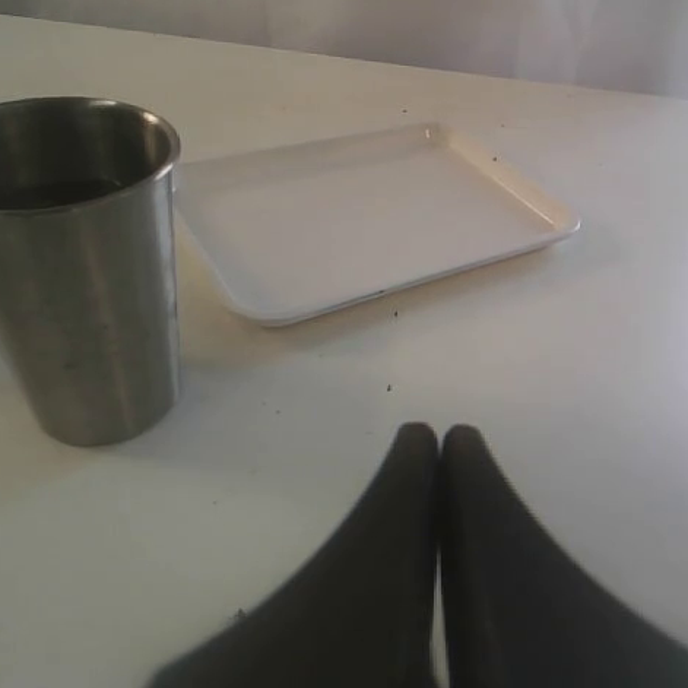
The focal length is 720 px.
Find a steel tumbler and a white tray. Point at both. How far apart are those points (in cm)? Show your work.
Steel tumbler: pixel (76, 266), depth: about 24.3 cm
White tray: pixel (368, 215), depth: about 48.0 cm
Offset in the image plane: about 9.0 cm
Depth offset = 48.0 - 24.3 = 23.7 cm
Distance = sqrt(offset in the image plane^2 + depth offset^2) = sqrt(9.0^2 + 23.7^2) = 25.4 cm
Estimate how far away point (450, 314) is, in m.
0.403
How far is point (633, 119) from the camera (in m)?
0.667
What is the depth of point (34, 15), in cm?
72.7
